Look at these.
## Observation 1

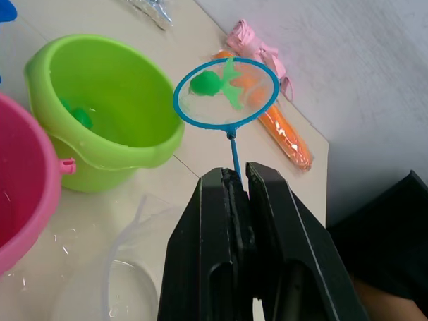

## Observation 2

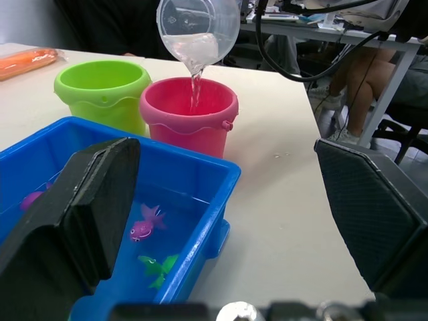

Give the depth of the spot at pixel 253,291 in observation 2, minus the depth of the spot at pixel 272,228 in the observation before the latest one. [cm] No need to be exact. 15 cm
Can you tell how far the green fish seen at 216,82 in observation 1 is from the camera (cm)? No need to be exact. roughly 20 cm
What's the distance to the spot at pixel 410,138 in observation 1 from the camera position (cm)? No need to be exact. roughly 66 cm
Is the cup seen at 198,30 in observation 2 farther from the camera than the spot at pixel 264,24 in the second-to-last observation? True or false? false
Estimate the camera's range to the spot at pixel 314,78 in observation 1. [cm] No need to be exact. roughly 63 cm
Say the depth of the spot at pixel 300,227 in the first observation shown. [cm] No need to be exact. roughly 6 cm
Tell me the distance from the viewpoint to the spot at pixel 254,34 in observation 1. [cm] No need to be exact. roughly 59 cm
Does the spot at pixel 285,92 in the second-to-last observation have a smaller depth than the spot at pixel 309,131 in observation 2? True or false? false
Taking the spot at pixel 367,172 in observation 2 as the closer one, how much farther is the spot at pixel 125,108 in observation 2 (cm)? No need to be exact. roughly 24 cm
